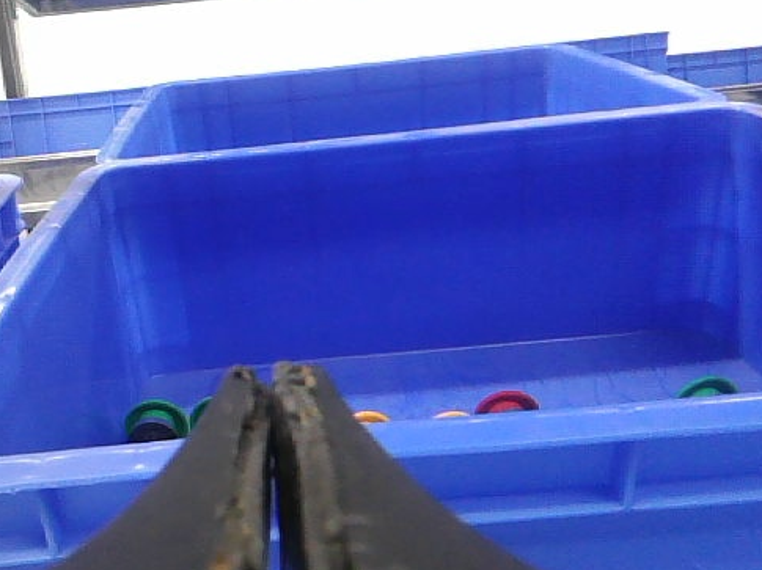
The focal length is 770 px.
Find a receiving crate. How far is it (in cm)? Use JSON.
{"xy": [555, 80], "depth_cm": 76.8}
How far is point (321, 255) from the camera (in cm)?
51.9
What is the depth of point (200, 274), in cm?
52.4
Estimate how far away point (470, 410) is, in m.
0.48
